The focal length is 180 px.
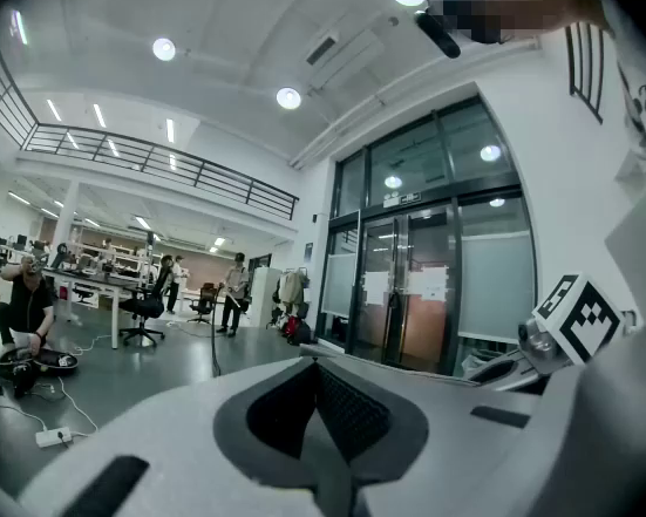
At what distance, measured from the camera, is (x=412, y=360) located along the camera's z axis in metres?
2.141

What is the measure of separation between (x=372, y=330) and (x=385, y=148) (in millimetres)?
3752

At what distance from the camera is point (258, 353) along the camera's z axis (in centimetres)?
235.6

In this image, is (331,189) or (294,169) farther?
(294,169)

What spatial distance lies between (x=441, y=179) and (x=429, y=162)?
46.0cm

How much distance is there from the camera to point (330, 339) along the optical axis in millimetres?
3409

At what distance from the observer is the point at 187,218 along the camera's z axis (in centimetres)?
396.1

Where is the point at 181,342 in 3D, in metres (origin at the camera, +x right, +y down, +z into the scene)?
(-2.059, 1.205, 1.952)

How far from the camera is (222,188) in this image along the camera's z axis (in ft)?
12.469

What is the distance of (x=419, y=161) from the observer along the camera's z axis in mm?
2828

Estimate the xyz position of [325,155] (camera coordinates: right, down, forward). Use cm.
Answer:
(8.6, -284.9, 454.9)

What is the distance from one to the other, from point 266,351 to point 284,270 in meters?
2.702

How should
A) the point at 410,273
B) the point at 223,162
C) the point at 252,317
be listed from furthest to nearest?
1. the point at 252,317
2. the point at 223,162
3. the point at 410,273

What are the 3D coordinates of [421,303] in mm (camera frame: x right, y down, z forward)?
(1394, 609, 2281)

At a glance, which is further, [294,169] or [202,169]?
[294,169]

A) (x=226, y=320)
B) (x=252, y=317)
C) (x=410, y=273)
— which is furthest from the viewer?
(x=252, y=317)

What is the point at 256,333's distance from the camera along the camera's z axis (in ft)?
11.375

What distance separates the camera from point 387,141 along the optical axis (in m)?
3.499

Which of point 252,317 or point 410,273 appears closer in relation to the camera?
point 410,273

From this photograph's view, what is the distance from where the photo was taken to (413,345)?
219.7 cm

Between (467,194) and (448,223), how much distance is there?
1.592ft

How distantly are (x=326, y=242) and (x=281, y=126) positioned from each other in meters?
3.422

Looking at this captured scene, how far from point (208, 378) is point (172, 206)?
3.966 metres
